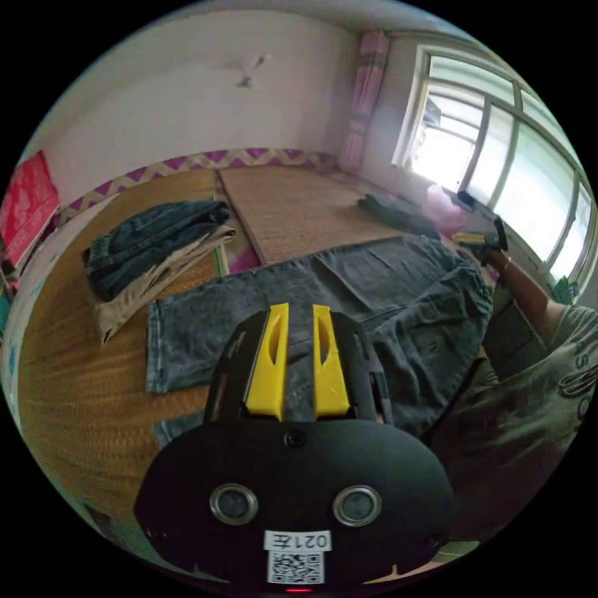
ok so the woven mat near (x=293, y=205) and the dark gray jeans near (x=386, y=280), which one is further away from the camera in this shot The woven mat is deeper.
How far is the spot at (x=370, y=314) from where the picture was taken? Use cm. Its depth is about 42.8 centimetres.
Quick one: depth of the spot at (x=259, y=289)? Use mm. Roughly 404 millimetres from the viewpoint.
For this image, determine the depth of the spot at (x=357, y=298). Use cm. 45.6 centimetres.
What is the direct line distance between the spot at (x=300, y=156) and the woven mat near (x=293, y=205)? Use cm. It comes to 181.7 centimetres.
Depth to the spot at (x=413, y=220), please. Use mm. 913 millimetres or so.
